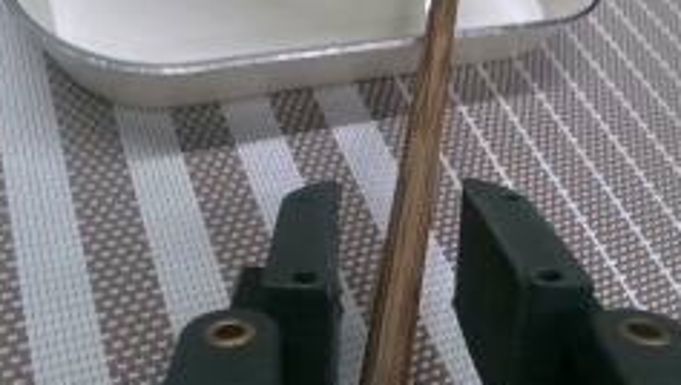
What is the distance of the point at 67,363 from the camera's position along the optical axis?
0.105 meters

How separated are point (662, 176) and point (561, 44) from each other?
0.051m

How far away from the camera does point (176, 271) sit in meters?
0.119

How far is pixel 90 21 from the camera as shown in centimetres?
14.8

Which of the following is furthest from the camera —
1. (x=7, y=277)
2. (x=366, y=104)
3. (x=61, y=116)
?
(x=366, y=104)

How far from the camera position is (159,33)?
0.495 ft

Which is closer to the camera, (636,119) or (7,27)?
(7,27)

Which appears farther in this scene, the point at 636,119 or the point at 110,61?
the point at 636,119

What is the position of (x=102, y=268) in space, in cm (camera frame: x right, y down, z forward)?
(-4.5, 1.4, 11.6)

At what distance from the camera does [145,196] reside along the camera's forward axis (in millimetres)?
127

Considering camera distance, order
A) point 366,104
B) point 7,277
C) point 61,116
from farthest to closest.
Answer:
1. point 366,104
2. point 61,116
3. point 7,277

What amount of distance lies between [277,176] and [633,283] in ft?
0.279

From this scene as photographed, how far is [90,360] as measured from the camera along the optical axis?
4.17 inches

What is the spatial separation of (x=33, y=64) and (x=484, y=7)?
0.125m

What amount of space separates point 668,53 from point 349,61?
11.8 cm

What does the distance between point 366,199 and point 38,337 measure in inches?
2.76

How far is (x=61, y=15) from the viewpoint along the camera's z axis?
14.7cm

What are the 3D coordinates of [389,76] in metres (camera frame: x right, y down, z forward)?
(0.013, -0.030, 0.162)

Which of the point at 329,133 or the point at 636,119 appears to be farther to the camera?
the point at 636,119

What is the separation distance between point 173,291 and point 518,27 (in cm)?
10.8

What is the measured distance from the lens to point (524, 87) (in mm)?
174

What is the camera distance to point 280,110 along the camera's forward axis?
14.8 cm

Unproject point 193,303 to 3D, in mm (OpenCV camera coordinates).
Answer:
(-27, 21, 116)
